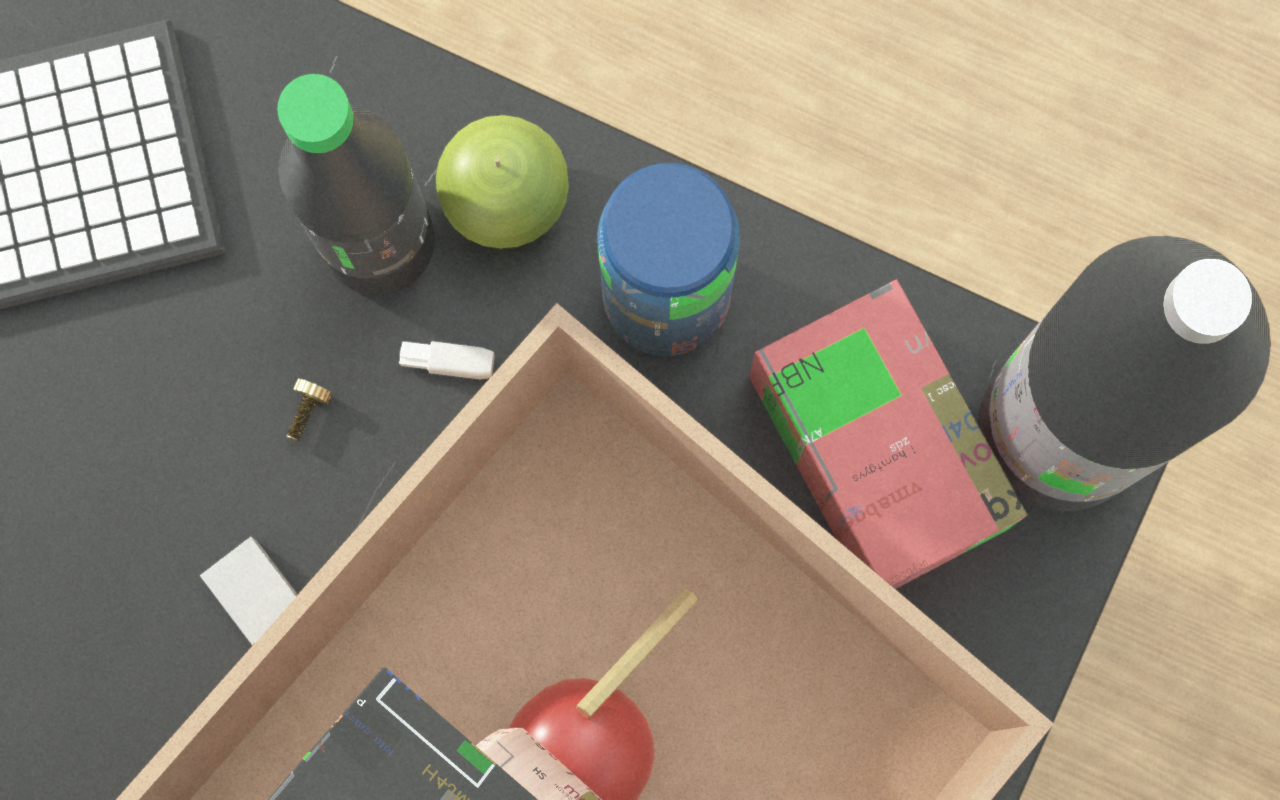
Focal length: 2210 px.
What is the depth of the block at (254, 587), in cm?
112.2
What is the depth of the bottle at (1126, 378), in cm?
96.1
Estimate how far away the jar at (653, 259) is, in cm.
103.2
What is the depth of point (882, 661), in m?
1.127
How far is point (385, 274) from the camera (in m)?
1.123
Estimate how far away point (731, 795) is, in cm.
111.6
